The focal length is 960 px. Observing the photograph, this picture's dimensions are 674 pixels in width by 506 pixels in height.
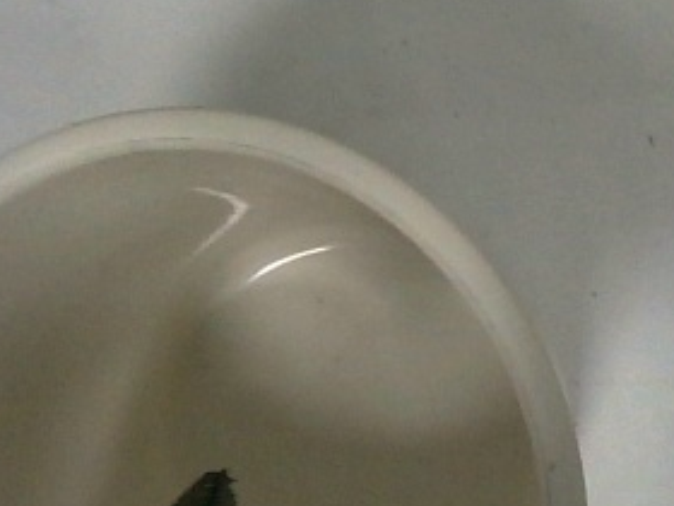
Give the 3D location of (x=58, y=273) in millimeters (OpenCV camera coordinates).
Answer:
(-40, 3, 144)

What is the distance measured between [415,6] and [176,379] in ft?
0.30

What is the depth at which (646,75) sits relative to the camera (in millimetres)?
183

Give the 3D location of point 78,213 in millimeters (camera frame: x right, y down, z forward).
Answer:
(-34, -5, 132)

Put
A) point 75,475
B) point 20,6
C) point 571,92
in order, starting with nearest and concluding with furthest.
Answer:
point 75,475 < point 571,92 < point 20,6

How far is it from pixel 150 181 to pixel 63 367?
0.04 meters

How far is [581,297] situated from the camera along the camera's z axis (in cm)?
18.3

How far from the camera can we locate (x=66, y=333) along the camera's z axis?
15.7cm

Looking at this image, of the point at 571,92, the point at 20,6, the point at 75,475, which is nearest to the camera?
the point at 75,475

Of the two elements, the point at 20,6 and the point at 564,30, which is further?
the point at 20,6

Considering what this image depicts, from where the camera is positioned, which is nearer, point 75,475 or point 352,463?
point 75,475

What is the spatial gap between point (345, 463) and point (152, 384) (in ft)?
0.13

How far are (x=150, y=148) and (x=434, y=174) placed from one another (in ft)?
0.28

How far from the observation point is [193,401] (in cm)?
20.2

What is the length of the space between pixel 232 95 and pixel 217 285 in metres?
0.04

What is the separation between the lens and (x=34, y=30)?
21.8 centimetres

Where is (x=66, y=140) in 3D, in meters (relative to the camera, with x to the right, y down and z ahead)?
(-0.032, -0.013, 0.118)

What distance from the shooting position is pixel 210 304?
0.656 feet

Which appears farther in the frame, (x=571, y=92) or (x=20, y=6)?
(x=20, y=6)

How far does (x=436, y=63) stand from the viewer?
7.65 inches

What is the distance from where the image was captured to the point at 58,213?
0.13 m

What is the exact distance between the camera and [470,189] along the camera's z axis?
19.1cm
